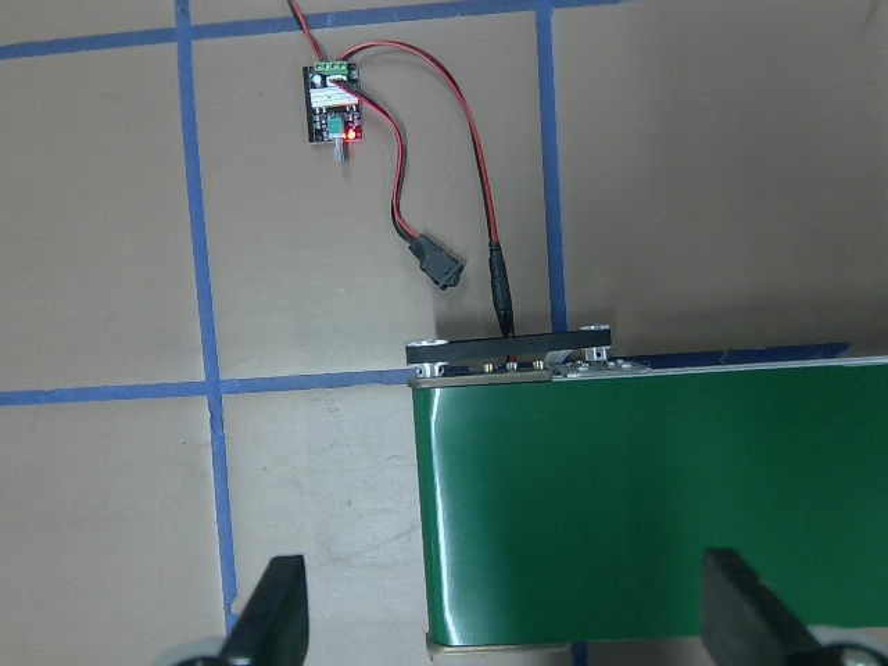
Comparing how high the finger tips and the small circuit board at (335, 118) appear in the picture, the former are lower.
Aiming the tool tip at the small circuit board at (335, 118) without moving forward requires 3.5 in left and 6.6 in up.
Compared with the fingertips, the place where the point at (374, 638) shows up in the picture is lower.
